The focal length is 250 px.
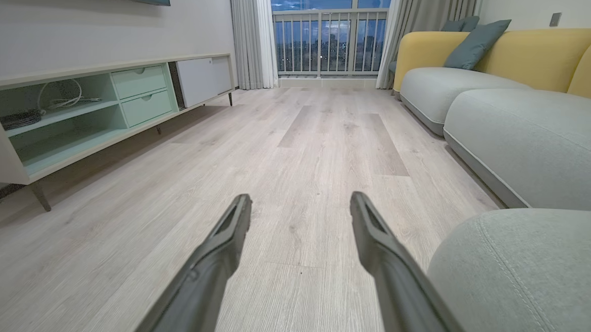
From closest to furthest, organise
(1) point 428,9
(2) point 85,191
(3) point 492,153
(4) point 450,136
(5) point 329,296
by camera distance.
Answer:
1. (5) point 329,296
2. (3) point 492,153
3. (2) point 85,191
4. (4) point 450,136
5. (1) point 428,9

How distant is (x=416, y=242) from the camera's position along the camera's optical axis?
82.2 cm

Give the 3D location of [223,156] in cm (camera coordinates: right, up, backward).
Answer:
(-43.6, 5.8, -152.8)

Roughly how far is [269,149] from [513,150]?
119.2 centimetres

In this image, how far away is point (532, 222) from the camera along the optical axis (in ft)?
1.15

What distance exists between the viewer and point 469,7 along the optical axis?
9.895ft

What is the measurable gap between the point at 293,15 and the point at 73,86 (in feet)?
10.58

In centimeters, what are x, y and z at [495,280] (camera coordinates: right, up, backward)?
(24.5, -14.0, -30.2)

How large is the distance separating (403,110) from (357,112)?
1.453 ft

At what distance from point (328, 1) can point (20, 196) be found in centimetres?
389.9

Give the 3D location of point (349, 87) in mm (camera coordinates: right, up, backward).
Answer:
(790, 1155, -3662)

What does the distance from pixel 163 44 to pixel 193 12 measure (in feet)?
2.04

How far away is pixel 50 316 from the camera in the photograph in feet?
2.05

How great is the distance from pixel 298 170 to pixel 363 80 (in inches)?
111.09

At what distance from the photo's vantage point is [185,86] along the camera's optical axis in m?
1.85

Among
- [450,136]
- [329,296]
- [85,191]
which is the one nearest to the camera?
[329,296]

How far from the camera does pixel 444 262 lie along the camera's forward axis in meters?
0.41

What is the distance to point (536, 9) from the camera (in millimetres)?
1998

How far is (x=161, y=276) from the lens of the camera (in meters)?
0.74

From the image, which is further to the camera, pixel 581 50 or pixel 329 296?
pixel 581 50

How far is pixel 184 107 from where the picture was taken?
6.139 ft

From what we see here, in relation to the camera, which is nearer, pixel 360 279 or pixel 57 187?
pixel 360 279

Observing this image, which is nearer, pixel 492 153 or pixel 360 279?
pixel 360 279
